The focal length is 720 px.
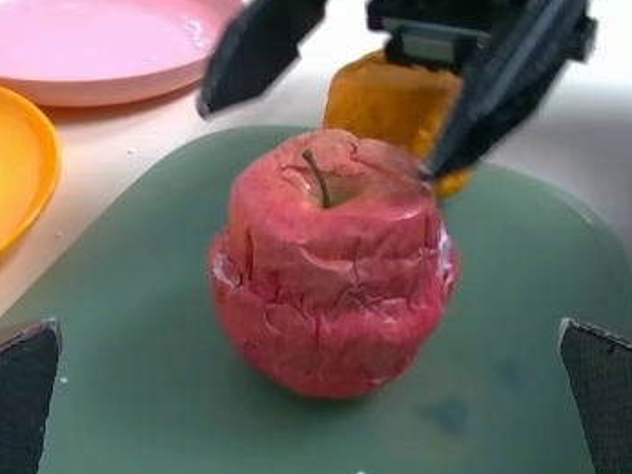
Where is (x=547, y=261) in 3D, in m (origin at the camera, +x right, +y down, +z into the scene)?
(0.090, 0.010, 0.292)

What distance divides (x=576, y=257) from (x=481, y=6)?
11.3 cm

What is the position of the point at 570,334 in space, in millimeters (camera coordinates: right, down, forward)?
(35, 14, 103)

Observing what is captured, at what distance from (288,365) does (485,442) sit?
0.065m

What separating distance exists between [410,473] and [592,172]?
0.202m

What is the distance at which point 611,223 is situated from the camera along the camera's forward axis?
31.8 centimetres

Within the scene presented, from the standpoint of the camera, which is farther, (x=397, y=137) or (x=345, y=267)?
(x=397, y=137)

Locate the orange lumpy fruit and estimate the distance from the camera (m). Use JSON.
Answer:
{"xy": [401, 104], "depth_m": 0.277}

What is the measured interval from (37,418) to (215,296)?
11.9cm

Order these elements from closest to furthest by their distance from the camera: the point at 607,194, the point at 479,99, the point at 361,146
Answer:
the point at 479,99 → the point at 361,146 → the point at 607,194

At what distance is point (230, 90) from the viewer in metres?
0.231

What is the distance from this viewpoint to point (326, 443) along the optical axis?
212 mm

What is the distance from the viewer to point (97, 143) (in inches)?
13.70

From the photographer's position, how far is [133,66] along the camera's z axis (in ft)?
1.329

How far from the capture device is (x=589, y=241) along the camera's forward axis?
305 mm

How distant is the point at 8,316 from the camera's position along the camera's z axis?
0.245 meters

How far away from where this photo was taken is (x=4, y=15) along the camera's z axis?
0.443 metres

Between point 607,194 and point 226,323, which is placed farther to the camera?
point 607,194
